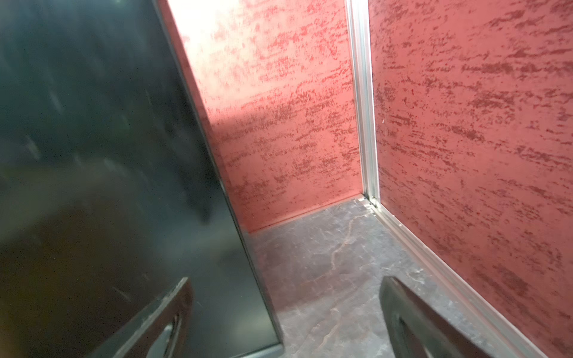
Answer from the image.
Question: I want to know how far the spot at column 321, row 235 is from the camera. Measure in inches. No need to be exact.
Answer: Roughly 20 inches from the viewpoint.

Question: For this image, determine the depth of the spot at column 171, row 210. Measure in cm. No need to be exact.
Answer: Looks like 11 centimetres.

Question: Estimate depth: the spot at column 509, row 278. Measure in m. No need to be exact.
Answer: Close to 0.29 metres.

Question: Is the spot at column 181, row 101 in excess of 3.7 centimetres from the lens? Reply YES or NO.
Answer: YES

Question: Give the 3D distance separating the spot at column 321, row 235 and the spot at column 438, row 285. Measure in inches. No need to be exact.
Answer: Close to 9 inches.

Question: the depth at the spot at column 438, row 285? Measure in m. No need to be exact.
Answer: It's about 0.34 metres away.

